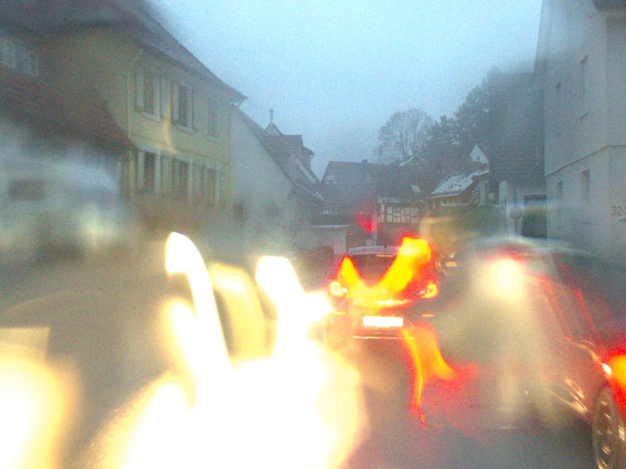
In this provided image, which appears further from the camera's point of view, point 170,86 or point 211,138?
point 211,138

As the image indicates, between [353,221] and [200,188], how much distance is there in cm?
3771

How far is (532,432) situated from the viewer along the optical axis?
7.23 meters

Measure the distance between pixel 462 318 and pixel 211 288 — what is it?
390 centimetres

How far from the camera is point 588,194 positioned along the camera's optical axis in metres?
22.3

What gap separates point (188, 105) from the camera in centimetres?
3496

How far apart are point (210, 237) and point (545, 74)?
1554 cm

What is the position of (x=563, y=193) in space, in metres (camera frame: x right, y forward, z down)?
(7.38, 25.60, -1.17)

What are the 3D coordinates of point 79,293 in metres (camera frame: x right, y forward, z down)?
(-4.19, 16.14, 1.01)

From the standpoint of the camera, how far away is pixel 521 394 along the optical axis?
889 cm

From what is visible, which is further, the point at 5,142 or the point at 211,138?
the point at 211,138

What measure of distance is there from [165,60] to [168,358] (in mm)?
20337

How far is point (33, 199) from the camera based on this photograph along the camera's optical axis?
16.1 metres

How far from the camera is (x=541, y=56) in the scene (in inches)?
1067

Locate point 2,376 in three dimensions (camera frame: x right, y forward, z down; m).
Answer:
(-3.46, 10.06, 1.52)

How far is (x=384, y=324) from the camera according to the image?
11537mm

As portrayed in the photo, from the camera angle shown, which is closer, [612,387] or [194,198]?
[612,387]

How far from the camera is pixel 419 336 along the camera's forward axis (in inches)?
452

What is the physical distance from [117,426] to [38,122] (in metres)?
17.8

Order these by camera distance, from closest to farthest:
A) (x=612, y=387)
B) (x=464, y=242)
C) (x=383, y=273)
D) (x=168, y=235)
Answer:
(x=612, y=387)
(x=383, y=273)
(x=464, y=242)
(x=168, y=235)

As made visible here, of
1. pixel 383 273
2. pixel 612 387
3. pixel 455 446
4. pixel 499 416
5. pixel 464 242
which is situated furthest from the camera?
pixel 464 242

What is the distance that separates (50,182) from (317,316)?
6.73 metres

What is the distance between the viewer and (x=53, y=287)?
53.8ft
